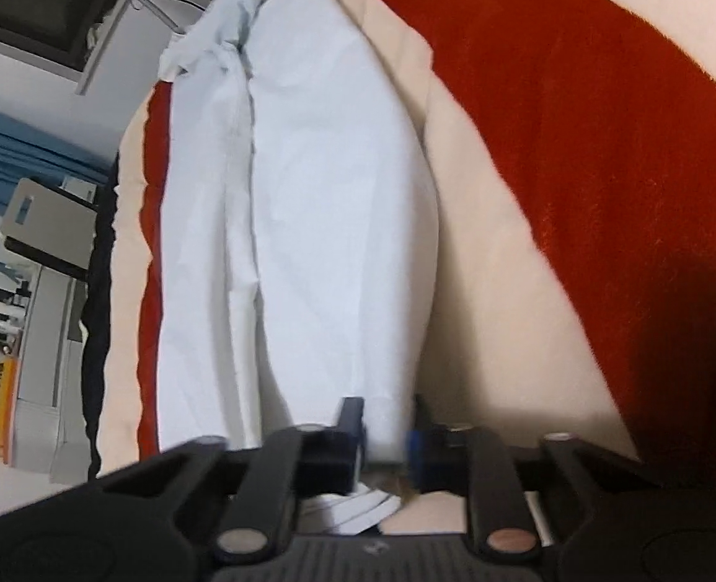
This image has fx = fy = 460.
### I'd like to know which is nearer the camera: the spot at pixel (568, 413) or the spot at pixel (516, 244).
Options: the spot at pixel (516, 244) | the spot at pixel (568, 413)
the spot at pixel (568, 413)

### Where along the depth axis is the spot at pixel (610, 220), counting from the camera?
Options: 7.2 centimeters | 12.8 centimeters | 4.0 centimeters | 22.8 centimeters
12.8 centimeters

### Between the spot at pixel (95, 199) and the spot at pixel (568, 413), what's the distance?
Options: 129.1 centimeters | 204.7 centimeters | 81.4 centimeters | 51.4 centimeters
204.7 centimeters

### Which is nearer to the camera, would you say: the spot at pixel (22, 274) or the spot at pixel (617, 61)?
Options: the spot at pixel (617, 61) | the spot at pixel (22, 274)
the spot at pixel (617, 61)

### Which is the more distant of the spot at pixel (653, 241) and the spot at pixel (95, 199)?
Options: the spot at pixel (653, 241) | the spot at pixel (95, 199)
the spot at pixel (95, 199)

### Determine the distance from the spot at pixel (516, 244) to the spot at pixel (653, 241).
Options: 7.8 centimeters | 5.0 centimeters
5.0 centimeters

